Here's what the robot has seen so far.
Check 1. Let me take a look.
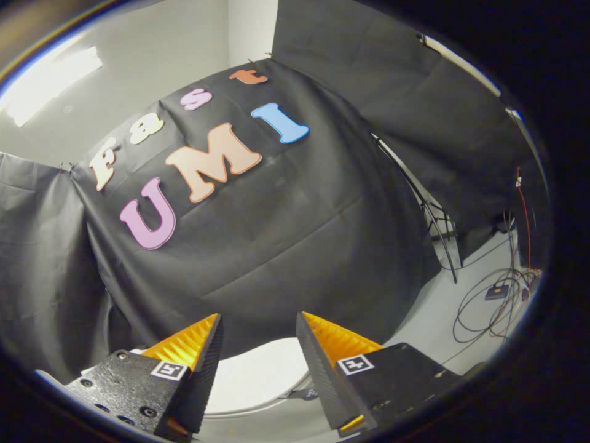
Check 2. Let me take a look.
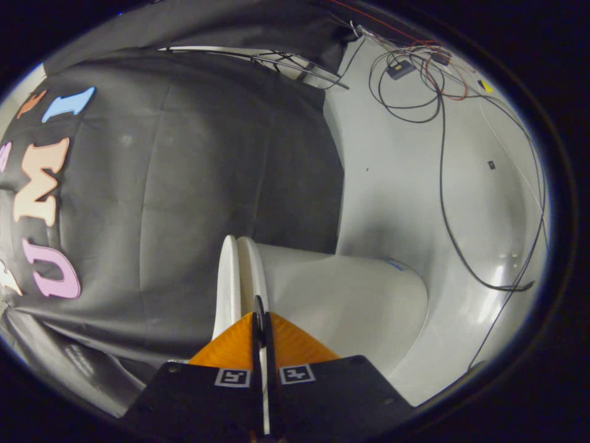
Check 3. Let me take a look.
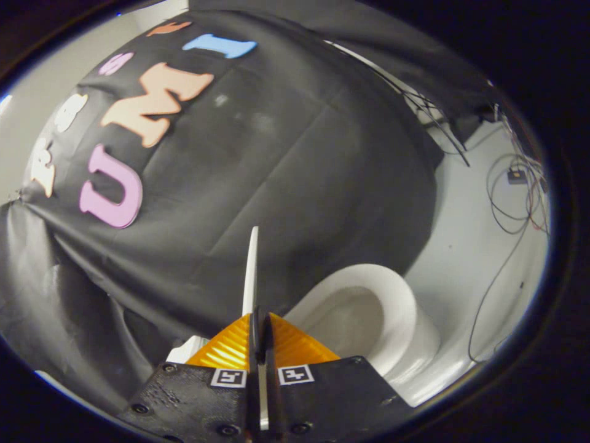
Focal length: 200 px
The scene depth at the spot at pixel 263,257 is 56.1 centimetres.
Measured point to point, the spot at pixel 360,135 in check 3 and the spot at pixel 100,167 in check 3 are 91.4 centimetres apart.
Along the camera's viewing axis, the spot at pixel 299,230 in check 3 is 56.7 centimetres out.
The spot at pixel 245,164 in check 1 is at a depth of 77.3 centimetres.
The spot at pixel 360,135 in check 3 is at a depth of 54.3 centimetres.
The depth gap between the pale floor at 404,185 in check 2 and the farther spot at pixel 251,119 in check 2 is 16.3 centimetres.
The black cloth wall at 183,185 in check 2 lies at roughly 46.9 centimetres from the camera.
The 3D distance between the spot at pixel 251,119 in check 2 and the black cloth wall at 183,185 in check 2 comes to 30.2 centimetres.
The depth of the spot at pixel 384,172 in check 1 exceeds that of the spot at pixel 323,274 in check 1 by 18.7 centimetres.
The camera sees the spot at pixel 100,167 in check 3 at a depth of 42.3 centimetres.
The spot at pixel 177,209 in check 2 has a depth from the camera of 47.3 centimetres.
